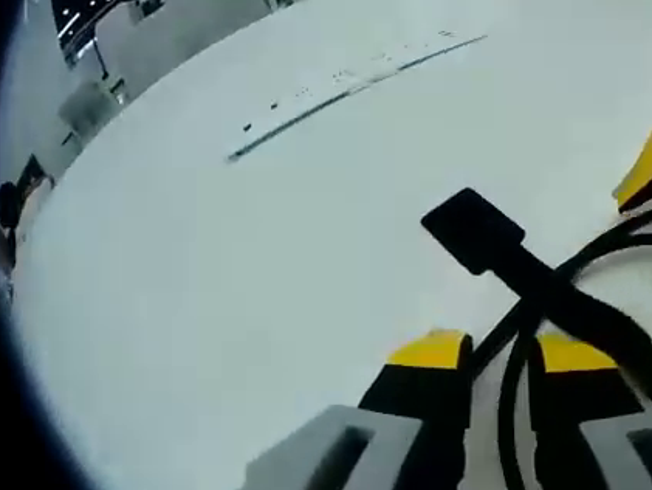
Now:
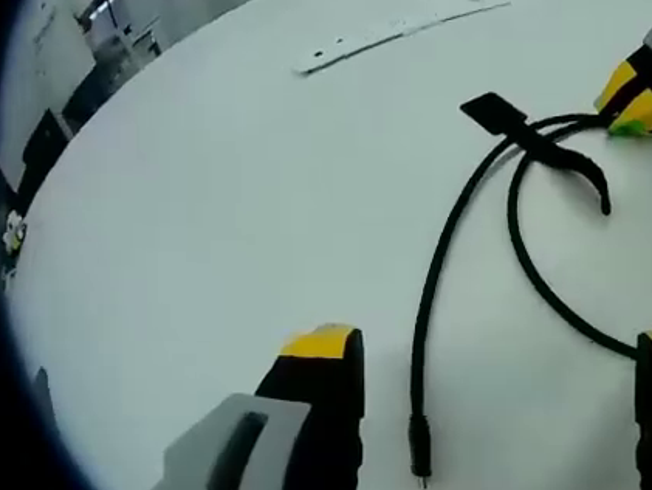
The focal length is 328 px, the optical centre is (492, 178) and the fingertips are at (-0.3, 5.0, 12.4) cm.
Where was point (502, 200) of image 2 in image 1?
[492, 404]
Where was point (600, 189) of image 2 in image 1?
[647, 371]
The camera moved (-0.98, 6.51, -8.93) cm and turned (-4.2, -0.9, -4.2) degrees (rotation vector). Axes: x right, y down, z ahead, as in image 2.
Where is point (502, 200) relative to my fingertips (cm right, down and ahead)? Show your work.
Same point in image 1: (492, 404)
Lens distortion: too large to triangulate
Depth by eye ~ 20.1 cm
Right of the camera = (x - centre x) * depth / focal length = (502 - 492) * 20.1 / 328 = 0.6 cm
Down from the camera = (y - centre y) * depth / focal length = (200 - 178) * 20.1 / 328 = 1.3 cm
Offset = (right, down, depth) - fingertips = (0.6, 1.3, 20.1) - (-0.3, 5.0, 12.4) = (0.9, -3.7, 7.7) cm
Between the fingers? no
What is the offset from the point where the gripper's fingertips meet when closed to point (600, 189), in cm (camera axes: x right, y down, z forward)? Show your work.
Same point in image 1: (647, 371)
Lens distortion: too large to triangulate
Depth by eye ~ 19.6 cm
Right of the camera ~ 6.7 cm
Down from the camera ~ 0.7 cm
Offset = (right, down, depth) - fingertips = (6.7, 0.7, 19.6) - (-0.3, 5.0, 12.4) = (7.0, -4.3, 7.2) cm
Between the fingers? no
